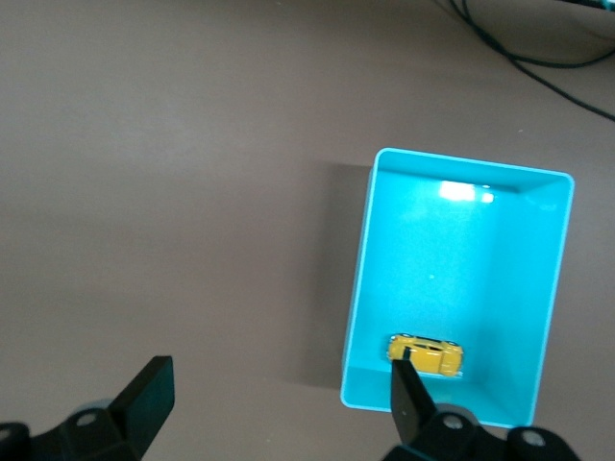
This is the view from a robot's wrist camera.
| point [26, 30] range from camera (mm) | 529 |
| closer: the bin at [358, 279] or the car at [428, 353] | bin |
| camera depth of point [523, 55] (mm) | 527 |
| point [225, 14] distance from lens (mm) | 526 |
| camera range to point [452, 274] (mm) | 542 |
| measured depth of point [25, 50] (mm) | 530 |
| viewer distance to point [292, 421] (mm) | 559 |
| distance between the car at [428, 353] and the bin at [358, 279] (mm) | 179 |
